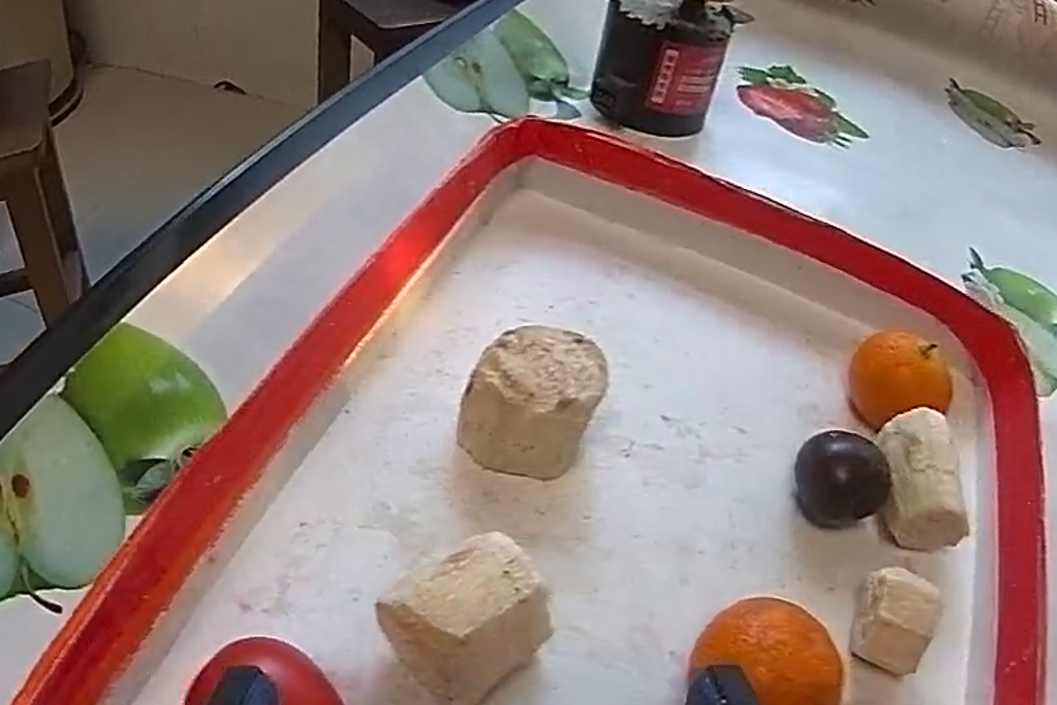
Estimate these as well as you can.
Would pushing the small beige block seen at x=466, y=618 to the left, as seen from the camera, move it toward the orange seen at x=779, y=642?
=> no
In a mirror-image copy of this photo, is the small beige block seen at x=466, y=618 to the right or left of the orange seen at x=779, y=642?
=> right
